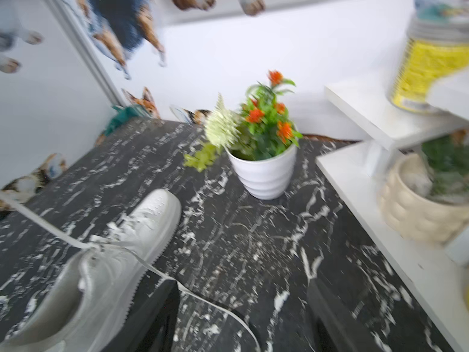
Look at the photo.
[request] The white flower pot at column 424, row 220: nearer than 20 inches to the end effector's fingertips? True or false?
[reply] true
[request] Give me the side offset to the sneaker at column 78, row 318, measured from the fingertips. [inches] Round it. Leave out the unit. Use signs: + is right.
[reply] -8
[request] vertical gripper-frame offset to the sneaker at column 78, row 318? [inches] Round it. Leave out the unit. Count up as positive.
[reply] -7
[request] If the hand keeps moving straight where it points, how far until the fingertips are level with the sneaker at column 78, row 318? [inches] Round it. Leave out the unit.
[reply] 3
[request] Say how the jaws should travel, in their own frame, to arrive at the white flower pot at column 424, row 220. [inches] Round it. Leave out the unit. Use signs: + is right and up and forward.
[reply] [9, -3, 6]
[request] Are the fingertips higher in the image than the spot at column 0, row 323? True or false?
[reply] true
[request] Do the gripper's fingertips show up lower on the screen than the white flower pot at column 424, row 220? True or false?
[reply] true
